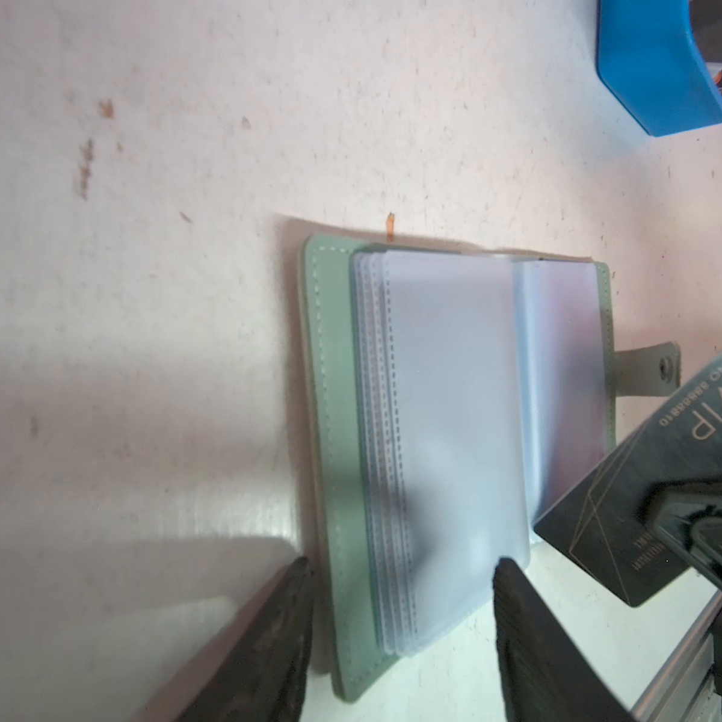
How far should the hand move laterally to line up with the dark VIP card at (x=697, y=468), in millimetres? 100 mm right
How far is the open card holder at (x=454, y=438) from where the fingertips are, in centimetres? approximately 3.9 cm
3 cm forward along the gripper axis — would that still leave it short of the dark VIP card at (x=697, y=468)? yes
